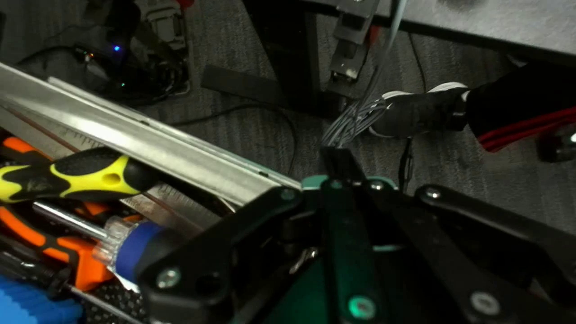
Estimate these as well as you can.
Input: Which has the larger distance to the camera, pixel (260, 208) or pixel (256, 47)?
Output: pixel (256, 47)
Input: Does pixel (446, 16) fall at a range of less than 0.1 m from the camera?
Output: no
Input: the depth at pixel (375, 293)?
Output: 0.070 m
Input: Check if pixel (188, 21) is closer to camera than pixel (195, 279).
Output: no
